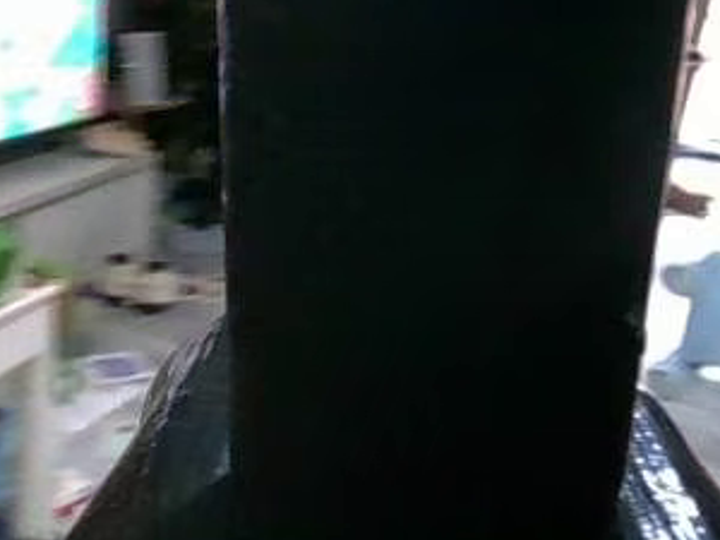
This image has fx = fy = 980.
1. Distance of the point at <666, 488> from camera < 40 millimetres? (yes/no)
No.
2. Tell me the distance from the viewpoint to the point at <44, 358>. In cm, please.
124.2 centimetres.
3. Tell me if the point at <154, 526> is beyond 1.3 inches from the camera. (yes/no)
Yes.
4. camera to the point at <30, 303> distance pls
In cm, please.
118.3 centimetres.
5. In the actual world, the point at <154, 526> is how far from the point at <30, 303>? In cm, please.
119.2 centimetres.
